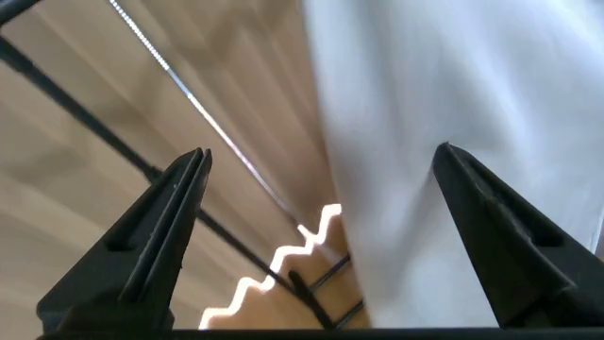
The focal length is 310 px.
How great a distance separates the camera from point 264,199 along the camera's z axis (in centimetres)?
102.8

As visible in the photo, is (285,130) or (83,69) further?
(285,130)

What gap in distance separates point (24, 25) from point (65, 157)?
0.834 ft

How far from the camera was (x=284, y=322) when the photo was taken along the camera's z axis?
1.114m

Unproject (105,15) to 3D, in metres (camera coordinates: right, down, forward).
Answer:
(-0.362, -0.290, 0.572)

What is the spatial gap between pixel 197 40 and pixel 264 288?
936 millimetres

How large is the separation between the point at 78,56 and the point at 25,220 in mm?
380

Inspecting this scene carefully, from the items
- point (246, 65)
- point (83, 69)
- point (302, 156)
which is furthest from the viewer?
point (302, 156)

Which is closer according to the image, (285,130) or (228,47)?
(228,47)

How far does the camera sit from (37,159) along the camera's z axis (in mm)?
614

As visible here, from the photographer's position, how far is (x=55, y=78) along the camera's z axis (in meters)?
0.563

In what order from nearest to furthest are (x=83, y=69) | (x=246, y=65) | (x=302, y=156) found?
(x=83, y=69) < (x=246, y=65) < (x=302, y=156)

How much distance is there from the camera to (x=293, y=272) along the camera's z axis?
1.209 meters

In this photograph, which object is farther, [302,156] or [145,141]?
[302,156]

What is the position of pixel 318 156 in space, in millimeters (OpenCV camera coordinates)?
(70, -48, 1064)

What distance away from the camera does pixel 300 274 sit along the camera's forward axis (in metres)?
1.193

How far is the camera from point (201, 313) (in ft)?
3.858

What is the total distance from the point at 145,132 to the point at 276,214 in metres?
0.527

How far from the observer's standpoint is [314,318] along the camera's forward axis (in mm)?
1072

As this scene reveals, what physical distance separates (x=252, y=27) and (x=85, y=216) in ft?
1.966

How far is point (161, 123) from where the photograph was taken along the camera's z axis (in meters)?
0.740

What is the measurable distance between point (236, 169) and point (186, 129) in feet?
0.641

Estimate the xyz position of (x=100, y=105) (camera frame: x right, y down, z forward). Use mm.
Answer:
(-409, -135, 632)
